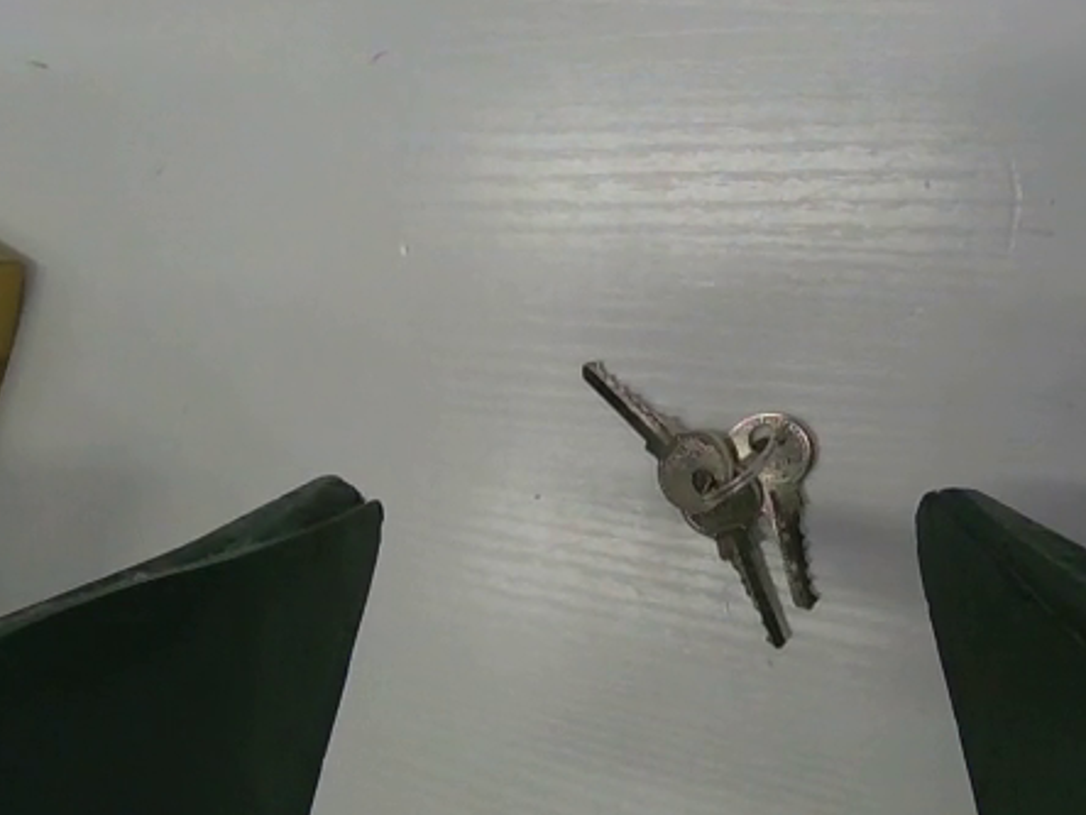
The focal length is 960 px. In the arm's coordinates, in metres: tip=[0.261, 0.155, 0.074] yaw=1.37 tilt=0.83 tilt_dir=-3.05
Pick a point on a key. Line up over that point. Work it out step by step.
Key: pixel (771, 434)
Going straight down, the gripper lands at: (732, 443)
Error right in the picture: about 0.009 m
Error up in the picture: about 0.003 m
Picture right, in the arm's axes = (cos(yaw), sin(yaw)) = (cos(1.37), sin(1.37)) = (0.199, 0.980)
Picture up, in the arm's axes = (-sin(yaw), cos(yaw)) = (-0.980, 0.199)
Move = error right * picture right + error up * picture up = 0.009 * (0.199, 0.980) + 0.003 * (-0.980, 0.199) = (-0.001, 0.009) m
New position = tip + move = (0.261, 0.155) + (-0.001, 0.009) = (0.260, 0.164) m
Length of the move = sqrt((-0.001)^2 + 0.009^2) = 0.009 m
Lined up already (within 0.02 m)? 0.009 < 0.02, so yes
